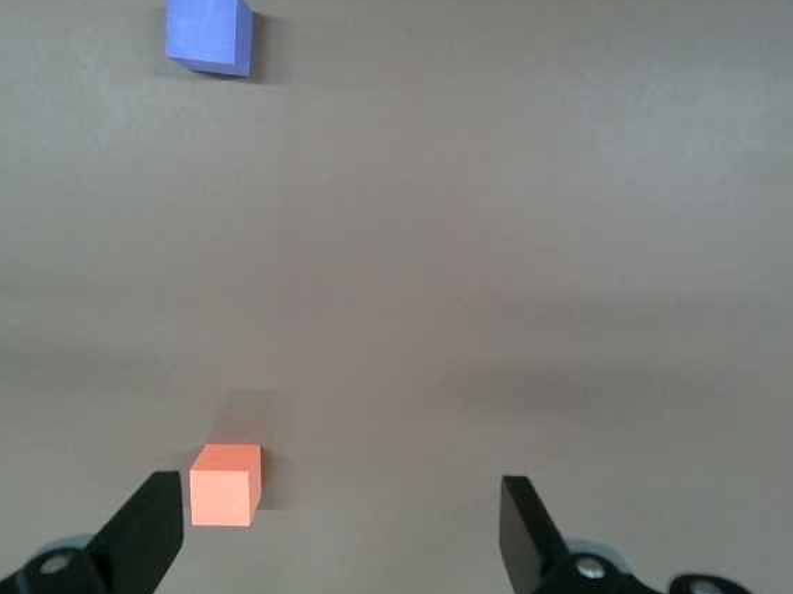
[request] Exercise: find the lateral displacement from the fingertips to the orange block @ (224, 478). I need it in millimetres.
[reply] 146 millimetres left.
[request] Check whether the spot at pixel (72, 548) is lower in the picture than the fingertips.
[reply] Yes.
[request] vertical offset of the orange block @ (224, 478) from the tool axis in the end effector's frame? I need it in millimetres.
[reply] 178 millimetres down.
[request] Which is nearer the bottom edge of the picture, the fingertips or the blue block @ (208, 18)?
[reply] The fingertips.
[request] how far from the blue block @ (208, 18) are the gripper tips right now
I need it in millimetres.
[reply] 438 millimetres.
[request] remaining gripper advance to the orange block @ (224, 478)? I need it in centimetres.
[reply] 37 centimetres.
